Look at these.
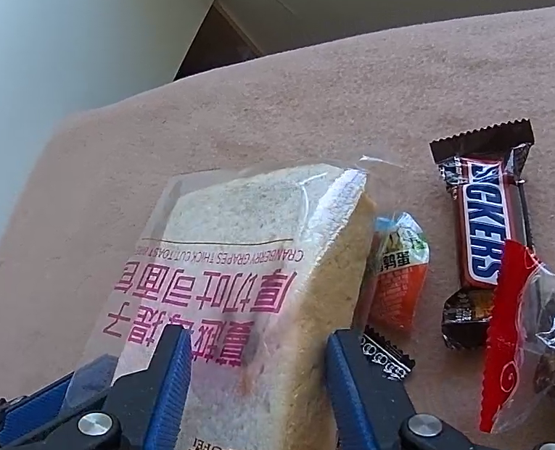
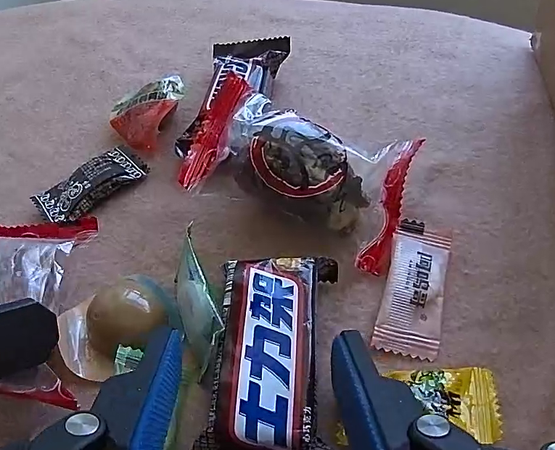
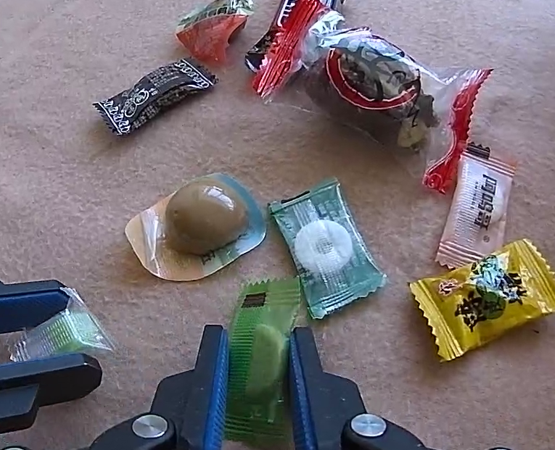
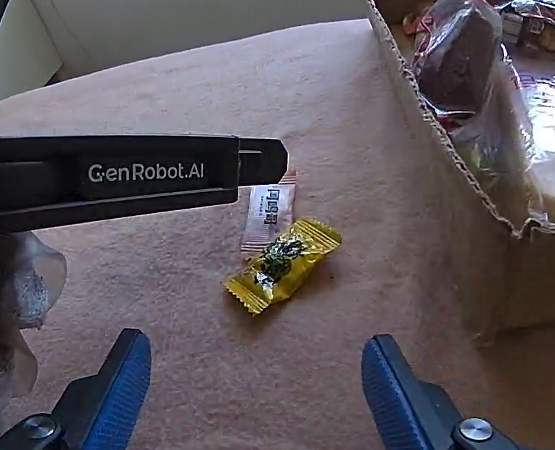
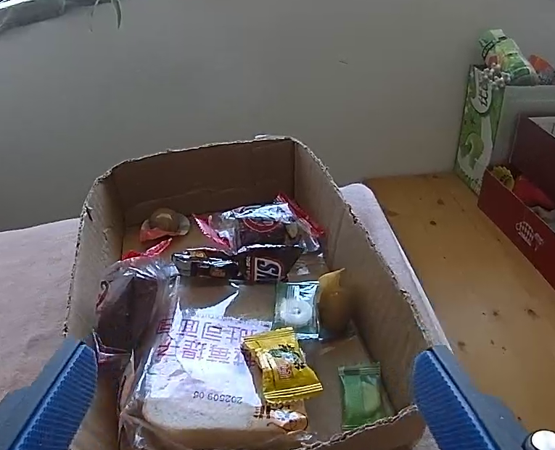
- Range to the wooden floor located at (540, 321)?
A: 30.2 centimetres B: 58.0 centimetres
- B
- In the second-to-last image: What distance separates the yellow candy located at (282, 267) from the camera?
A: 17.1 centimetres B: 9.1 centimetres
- A
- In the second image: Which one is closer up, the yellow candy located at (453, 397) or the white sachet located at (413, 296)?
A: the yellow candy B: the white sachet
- A
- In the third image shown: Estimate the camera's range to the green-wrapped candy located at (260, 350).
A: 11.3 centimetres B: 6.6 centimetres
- A
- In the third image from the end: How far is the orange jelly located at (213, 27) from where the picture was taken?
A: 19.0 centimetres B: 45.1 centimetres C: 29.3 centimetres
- A
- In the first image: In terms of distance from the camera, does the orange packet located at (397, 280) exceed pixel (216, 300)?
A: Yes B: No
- A
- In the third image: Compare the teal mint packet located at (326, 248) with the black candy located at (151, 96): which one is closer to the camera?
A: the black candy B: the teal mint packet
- B
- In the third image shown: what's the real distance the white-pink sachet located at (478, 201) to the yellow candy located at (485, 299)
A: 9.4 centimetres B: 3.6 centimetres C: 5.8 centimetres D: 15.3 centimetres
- B
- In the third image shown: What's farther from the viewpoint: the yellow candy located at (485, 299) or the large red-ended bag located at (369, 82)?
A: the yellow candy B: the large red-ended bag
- B
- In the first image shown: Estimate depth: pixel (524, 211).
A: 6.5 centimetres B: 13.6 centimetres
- B
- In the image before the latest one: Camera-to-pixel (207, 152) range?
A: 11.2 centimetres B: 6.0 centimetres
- A
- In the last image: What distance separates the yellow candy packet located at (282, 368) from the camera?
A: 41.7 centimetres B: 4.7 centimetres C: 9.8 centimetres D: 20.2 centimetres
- D
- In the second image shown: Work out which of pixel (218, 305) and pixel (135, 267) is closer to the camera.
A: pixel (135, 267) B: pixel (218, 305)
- B
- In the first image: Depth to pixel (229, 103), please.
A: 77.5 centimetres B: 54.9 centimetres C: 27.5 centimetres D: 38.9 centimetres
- C
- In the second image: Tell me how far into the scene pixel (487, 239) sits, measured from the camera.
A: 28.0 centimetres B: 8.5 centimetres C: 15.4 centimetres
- C
